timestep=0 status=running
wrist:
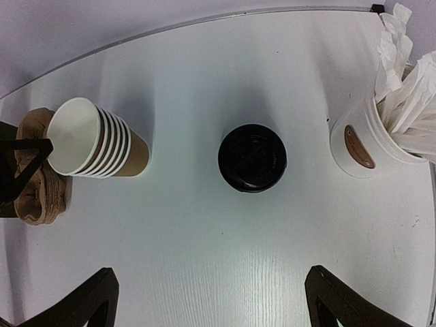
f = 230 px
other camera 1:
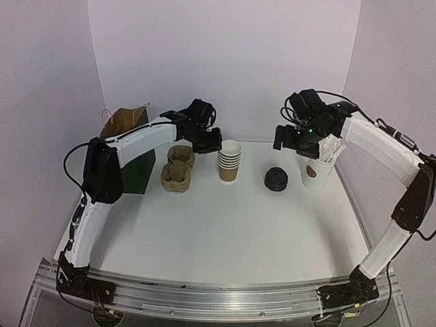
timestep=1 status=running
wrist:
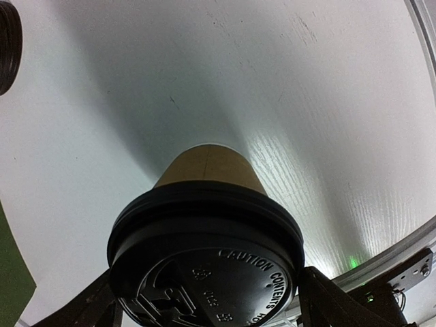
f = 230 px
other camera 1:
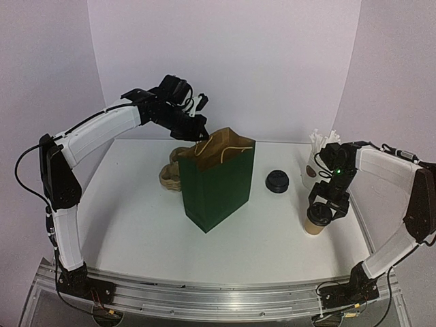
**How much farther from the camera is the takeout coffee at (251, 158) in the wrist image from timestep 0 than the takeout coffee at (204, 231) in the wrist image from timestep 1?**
9 inches

